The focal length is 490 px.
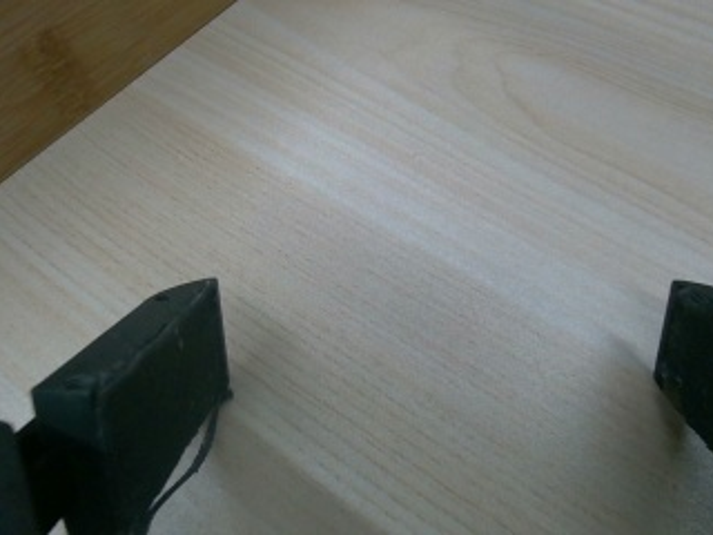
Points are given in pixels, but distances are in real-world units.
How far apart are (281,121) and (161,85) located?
0.050 meters

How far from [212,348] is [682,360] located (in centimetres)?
8.5

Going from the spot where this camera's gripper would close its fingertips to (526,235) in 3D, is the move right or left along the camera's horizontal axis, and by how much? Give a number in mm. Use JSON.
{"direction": "right", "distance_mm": 31}

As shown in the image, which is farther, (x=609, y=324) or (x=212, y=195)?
(x=212, y=195)

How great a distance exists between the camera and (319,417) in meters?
0.119

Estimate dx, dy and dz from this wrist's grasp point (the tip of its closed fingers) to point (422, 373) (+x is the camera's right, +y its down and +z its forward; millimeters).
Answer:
(-1, 20, 10)

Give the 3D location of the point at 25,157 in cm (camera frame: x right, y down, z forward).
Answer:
(-10.9, -3.7, 16.9)

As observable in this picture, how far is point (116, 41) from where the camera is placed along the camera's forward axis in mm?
173

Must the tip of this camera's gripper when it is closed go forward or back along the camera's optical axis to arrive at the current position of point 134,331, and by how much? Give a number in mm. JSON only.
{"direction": "back", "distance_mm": 36}

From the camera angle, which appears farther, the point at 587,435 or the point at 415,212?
the point at 415,212

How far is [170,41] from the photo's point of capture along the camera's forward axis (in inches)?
7.34

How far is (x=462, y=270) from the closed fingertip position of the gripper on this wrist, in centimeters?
2.5

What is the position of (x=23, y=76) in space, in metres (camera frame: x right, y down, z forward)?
(-0.103, -0.059, 0.158)

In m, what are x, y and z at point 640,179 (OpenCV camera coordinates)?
(0.086, -0.027, 0.140)

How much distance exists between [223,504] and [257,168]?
0.096 metres

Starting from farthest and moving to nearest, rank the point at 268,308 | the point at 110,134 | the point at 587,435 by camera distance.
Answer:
the point at 110,134 → the point at 268,308 → the point at 587,435

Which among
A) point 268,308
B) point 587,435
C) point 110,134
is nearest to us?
point 587,435

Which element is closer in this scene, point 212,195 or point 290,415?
point 290,415

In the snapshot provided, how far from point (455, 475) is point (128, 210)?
0.401 feet

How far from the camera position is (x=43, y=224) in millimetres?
156

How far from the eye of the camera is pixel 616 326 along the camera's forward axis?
0.395 ft

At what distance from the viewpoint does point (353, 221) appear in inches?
5.66

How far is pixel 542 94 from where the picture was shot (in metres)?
0.159

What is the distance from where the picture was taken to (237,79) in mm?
177

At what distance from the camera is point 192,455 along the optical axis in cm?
11.2
